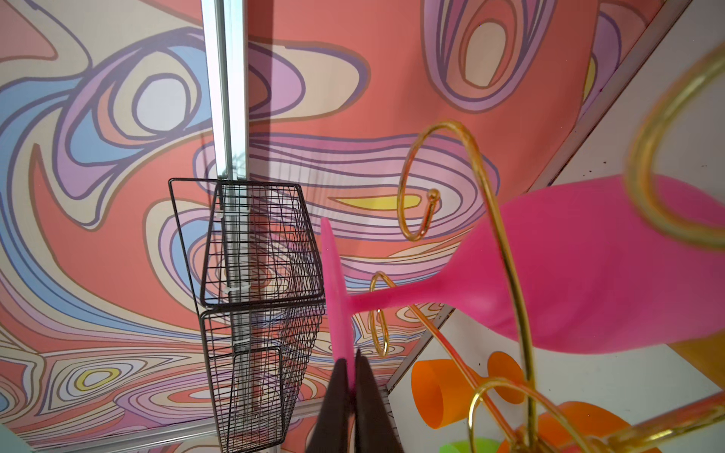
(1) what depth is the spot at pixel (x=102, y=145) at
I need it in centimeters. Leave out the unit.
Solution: 27.2
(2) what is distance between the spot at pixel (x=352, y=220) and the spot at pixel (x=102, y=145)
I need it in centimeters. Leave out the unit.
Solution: 31.2
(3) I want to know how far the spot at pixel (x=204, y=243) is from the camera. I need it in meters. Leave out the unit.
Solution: 0.379
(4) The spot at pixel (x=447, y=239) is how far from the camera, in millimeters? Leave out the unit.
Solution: 482
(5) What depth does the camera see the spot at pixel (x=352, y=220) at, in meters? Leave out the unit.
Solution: 0.409
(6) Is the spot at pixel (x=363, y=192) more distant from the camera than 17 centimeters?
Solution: Yes
